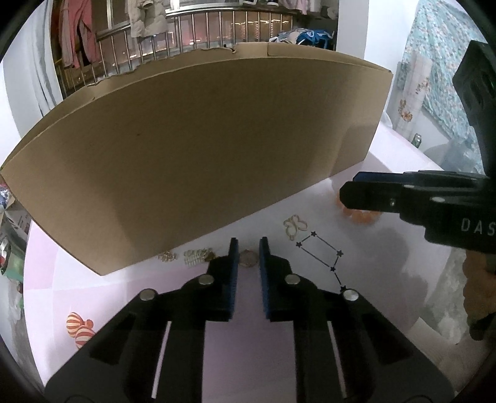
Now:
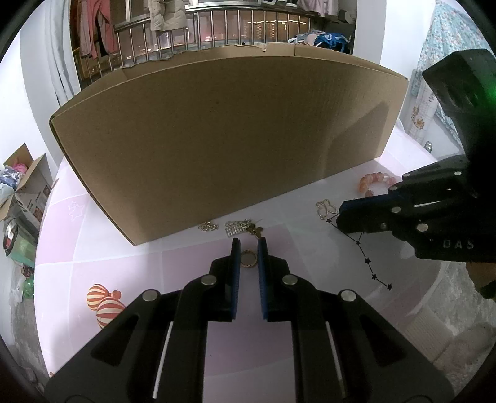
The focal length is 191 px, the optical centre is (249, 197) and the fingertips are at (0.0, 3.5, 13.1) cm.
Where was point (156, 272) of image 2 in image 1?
[121, 302]
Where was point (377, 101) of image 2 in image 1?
[360, 97]
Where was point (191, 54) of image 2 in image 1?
[156, 64]
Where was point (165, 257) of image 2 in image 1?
[129, 287]
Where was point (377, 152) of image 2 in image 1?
[360, 154]
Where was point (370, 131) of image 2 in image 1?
[353, 130]
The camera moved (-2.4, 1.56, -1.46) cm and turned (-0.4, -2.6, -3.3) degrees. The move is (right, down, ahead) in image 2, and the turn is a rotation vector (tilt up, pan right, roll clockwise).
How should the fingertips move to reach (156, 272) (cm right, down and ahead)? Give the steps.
Match in image 1: (121, 302)
Lens distortion: too large to triangulate
Depth ≈ 11.5 cm
Right of the camera ≈ -6.6 cm
Down from the camera ≈ 5.3 cm
Offset = (right, down, depth) - fingertips = (-6.6, 5.3, 11.5) - (0.0, 3.5, 13.1) = (-6.6, 1.8, -1.6) cm
Between the fingers? no
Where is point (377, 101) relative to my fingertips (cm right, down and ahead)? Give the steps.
Match in image 1: (360, 97)
Lens distortion: too large to triangulate
Depth ≈ 12.7 cm
Right of the camera ≈ 11.5 cm
Down from the camera ≈ -8.6 cm
Offset = (right, down, depth) - fingertips = (11.5, -8.6, 12.7) - (0.0, 3.5, 13.1) = (11.5, -12.1, -0.4) cm
Between the fingers? no
